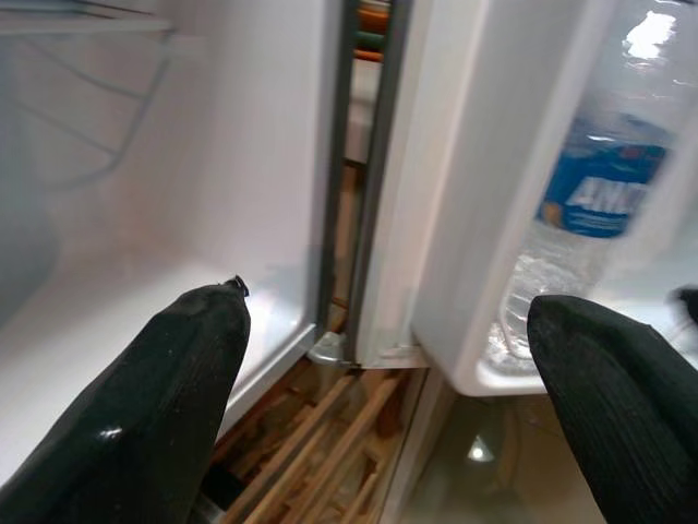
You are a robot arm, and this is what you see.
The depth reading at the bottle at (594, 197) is two hundred twenty-six millimetres.
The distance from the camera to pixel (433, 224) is two hundred forty-eight millimetres.
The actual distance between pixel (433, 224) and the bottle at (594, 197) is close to eighty-three millimetres.
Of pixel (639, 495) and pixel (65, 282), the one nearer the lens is pixel (639, 495).
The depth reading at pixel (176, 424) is sixty-four millimetres.
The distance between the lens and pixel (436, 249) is two hundred fifty-two millimetres.
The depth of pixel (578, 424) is seventy-nine millimetres.
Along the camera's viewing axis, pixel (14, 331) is two hundred ninety-two millimetres out.
